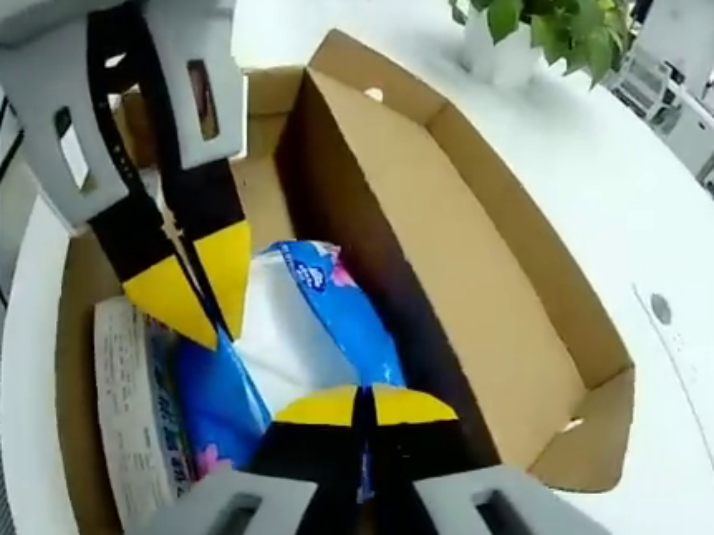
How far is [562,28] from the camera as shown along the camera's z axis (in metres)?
0.342

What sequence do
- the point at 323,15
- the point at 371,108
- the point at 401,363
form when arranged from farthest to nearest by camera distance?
the point at 323,15
the point at 371,108
the point at 401,363

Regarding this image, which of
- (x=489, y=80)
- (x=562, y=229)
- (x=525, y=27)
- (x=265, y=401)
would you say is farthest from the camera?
(x=489, y=80)

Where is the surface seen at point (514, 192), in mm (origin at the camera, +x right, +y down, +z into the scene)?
(131, -60, 265)

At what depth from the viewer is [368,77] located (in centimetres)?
26.9

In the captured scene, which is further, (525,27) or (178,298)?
(525,27)

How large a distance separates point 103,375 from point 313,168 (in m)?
0.188

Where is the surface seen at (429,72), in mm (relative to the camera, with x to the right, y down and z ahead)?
(114, -304, 476)

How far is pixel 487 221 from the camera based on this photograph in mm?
276

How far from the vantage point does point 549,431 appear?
0.441 ft

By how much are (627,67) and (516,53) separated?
2.967 metres

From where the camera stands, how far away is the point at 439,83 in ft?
1.488

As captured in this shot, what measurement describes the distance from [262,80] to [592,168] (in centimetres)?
44.6

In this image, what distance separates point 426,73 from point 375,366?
0.480 meters

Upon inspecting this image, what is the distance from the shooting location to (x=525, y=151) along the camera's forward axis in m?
0.386

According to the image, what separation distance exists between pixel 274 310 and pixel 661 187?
0.661 meters

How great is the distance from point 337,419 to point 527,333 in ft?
0.492

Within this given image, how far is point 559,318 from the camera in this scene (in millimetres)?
229

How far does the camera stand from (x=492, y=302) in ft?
0.606

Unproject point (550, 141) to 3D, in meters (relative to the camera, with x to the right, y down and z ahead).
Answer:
(0.277, -0.174, 0.419)

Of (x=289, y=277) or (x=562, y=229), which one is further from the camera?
(x=562, y=229)

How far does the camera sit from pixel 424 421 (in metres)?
0.086

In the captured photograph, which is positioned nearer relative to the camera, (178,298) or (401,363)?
(178,298)
